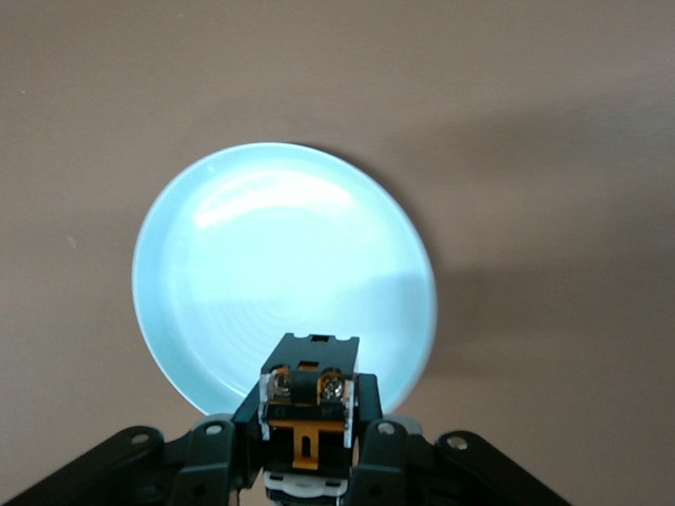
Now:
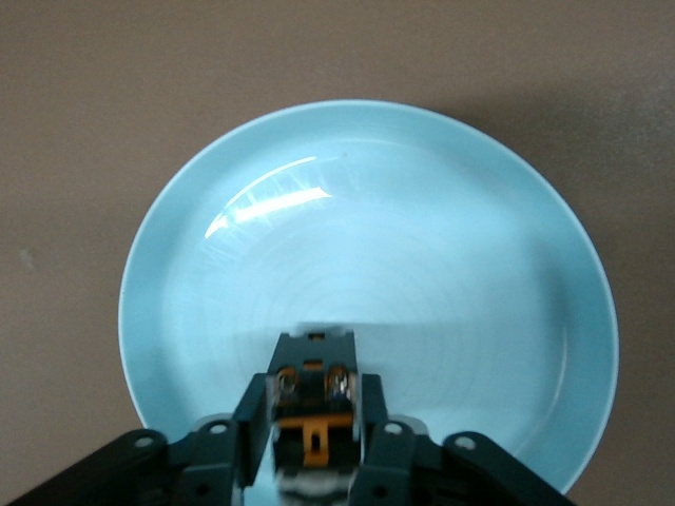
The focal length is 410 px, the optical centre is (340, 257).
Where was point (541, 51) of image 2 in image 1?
[386, 108]
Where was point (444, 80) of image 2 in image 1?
[330, 125]
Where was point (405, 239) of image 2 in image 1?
[308, 225]
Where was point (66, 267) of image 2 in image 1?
[97, 246]
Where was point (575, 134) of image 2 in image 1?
[410, 159]
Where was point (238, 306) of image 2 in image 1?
[208, 270]
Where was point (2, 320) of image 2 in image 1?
[55, 283]
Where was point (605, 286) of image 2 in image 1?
[420, 252]
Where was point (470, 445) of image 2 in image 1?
on the gripper
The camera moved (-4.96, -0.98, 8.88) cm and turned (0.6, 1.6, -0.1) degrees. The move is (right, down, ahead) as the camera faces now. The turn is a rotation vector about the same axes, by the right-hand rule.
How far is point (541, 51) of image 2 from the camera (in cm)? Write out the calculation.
Match in image 1: (386, 108)
Lens distortion: small
Corrected for the turn = (386, 108) rotated by (-0.6, -1.6, 0.1) degrees = (375, 113)
Disparity in x = 375 - 541 = -166 px
Pixels from centre = 375 - 340 = 35 px
Depth = (focal length * move right - pixels from centre * move ahead) / disparity = (410 * (-4.96) - 35 * 8.88) / (-166) = (-2033.6 - 310.8) / (-166) = -2344.4 / (-166) = 14.1 cm
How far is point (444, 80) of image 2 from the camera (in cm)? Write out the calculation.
Match in image 1: (330, 125)
Lens distortion: small
Corrected for the turn = (330, 125) rotated by (-0.6, -1.6, 0.1) degrees = (319, 130)
Disparity in x = 319 - 444 = -125 px
Pixels from centre = 319 - 340 = -21 px
Depth = (focal length * move right - pixels from centre * move ahead) / disparity = (410 * (-4.96) - (-21) * 8.88) / (-125) = (-2033.6 - (-186.48)) / (-125) = -1847.12 / (-125) = 14.8 cm
